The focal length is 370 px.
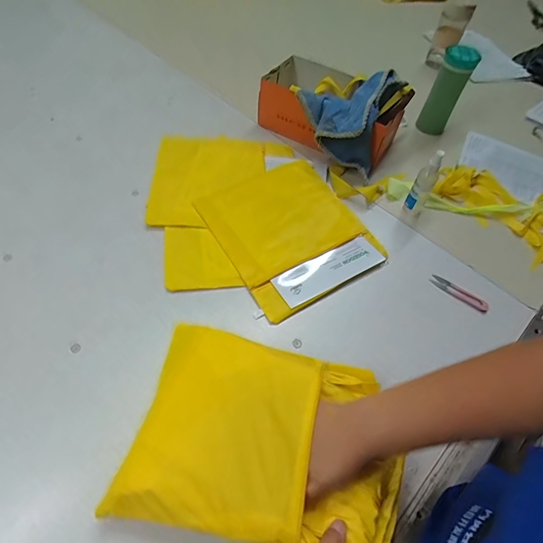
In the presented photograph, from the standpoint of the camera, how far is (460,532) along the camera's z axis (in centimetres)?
36.5

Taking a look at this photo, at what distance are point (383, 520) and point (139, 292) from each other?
1.502 ft

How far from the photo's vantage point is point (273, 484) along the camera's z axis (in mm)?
382

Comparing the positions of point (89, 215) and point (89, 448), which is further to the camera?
point (89, 215)

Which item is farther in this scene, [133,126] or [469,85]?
[469,85]

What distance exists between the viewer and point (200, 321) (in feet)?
1.93

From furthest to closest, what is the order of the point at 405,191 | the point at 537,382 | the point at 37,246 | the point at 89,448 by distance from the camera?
1. the point at 405,191
2. the point at 37,246
3. the point at 89,448
4. the point at 537,382

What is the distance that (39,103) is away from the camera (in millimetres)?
893

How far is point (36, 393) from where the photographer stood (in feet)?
1.64

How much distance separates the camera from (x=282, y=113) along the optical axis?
2.762ft

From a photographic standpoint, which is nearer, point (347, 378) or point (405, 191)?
point (347, 378)

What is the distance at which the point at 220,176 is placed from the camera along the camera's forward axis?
767 mm

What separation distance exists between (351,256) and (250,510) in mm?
437

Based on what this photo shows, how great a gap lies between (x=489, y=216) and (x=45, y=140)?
97.3 centimetres

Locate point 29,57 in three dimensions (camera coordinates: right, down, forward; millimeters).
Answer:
(-658, -583, 1019)

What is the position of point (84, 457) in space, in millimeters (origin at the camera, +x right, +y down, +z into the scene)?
(-231, 230, 463)

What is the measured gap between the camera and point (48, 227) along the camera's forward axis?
26.51 inches

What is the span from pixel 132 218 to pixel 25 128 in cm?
38.9

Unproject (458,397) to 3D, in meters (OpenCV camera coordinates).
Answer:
(0.169, 0.113, 0.337)

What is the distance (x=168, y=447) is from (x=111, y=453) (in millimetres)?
107

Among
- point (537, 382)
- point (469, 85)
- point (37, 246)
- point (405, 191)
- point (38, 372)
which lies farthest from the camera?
point (469, 85)

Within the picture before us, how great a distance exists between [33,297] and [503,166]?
1.04m

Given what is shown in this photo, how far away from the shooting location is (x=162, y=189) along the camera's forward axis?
0.74 metres
